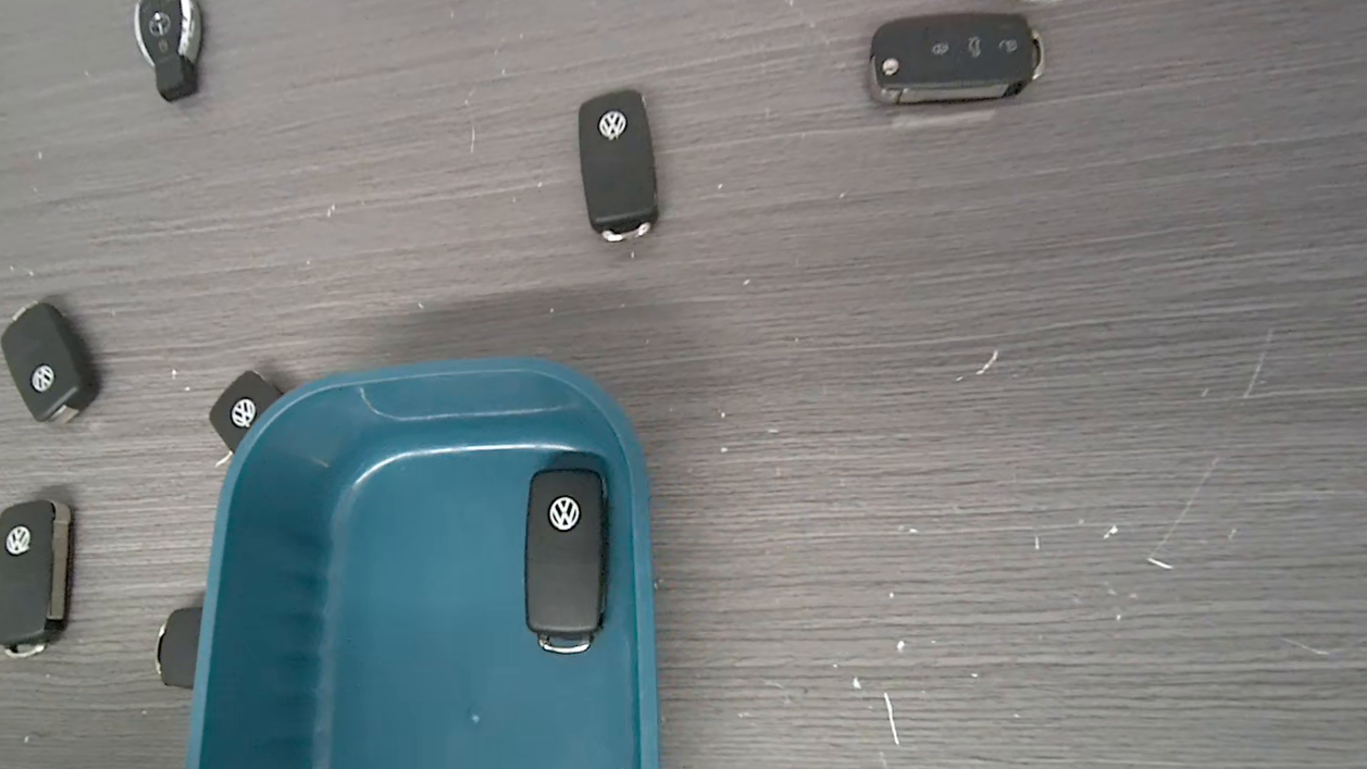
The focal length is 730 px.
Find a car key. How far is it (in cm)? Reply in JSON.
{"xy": [941, 58], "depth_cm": 31.8}
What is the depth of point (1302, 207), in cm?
28.7
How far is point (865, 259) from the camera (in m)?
0.320
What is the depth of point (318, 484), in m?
0.316
